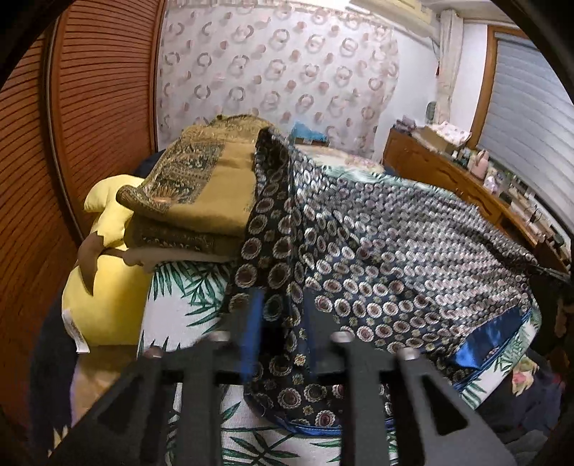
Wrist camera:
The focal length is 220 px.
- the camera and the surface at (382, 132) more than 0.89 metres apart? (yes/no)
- Yes.
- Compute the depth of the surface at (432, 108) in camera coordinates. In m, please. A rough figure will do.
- 1.55 metres.
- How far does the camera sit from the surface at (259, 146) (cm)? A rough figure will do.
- 26 centimetres.
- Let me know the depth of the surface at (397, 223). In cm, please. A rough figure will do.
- 29 centimetres.
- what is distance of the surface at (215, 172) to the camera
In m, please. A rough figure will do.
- 0.24 metres.
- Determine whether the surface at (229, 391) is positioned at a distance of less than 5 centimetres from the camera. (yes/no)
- No.
